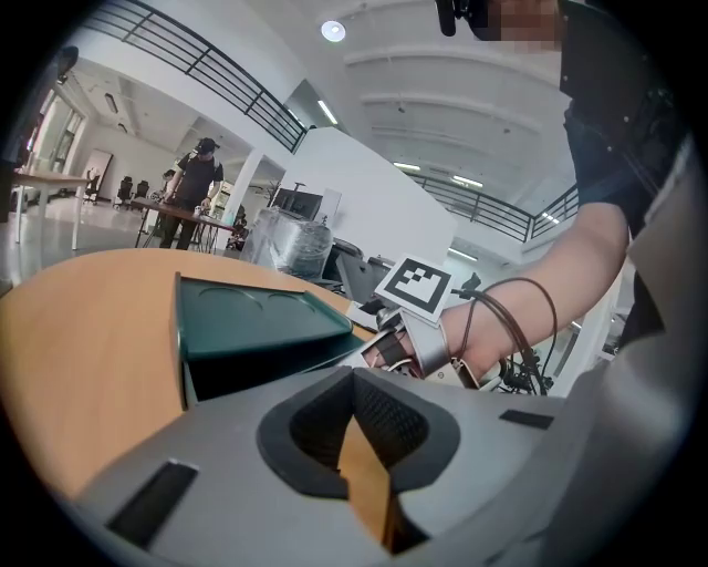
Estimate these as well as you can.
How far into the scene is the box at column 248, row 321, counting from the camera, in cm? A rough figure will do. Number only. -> 18
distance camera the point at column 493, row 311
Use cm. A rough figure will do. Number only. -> 12
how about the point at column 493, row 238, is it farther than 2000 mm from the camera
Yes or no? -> yes
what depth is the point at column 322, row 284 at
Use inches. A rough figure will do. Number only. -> 45
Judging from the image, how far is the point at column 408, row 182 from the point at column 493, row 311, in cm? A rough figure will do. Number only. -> 311
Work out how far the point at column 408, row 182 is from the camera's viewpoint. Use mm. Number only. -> 2564
